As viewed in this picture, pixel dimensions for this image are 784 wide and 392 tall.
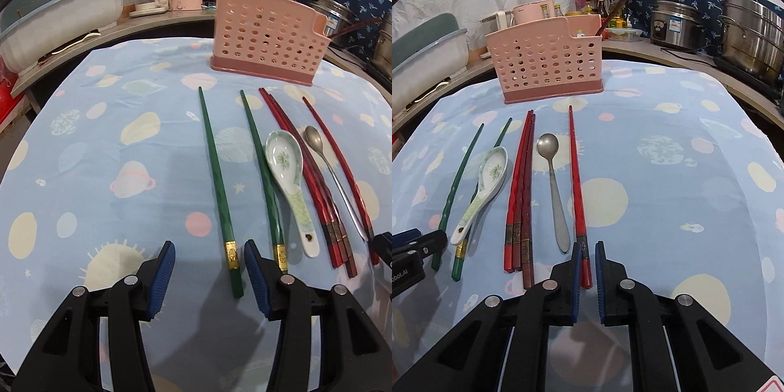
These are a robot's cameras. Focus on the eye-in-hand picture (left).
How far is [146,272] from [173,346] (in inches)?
2.51

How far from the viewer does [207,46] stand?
0.278 m

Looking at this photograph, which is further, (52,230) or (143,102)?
(143,102)

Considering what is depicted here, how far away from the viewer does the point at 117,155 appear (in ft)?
0.544

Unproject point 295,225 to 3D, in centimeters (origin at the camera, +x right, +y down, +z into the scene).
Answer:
(8.0, 2.4, 13.3)

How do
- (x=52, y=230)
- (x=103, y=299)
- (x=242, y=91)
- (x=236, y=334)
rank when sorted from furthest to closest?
(x=242, y=91) > (x=52, y=230) > (x=236, y=334) > (x=103, y=299)

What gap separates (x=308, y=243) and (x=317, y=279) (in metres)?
0.041

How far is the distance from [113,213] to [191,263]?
7.4 centimetres

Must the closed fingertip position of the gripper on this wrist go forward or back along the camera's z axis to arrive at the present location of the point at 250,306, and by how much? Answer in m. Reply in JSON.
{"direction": "back", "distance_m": 0.023}

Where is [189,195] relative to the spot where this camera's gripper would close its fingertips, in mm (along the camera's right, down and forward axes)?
(-14, -35, 16)

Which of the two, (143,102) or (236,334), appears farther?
(143,102)

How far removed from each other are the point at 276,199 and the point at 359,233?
97mm

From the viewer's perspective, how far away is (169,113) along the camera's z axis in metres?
0.191

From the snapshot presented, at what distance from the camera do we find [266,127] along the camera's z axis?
183mm

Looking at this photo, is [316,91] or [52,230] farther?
[316,91]

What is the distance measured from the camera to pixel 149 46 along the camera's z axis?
28.5 centimetres

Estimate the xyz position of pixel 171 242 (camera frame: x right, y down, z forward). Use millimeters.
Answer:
(-17, 31, 120)

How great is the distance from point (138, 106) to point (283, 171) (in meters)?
0.177

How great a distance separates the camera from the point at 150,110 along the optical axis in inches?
7.64

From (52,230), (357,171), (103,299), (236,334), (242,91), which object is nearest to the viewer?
(103,299)

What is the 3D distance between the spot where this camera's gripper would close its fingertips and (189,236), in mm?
15

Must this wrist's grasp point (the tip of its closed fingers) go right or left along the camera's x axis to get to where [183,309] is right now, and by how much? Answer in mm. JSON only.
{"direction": "left", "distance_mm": 19}

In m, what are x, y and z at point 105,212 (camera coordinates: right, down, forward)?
(-0.075, 0.013, 0.140)

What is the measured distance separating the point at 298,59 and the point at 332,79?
0.143m

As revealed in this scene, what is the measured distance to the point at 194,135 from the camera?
17.5cm

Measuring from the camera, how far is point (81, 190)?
150 mm

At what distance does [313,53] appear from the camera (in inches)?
7.18
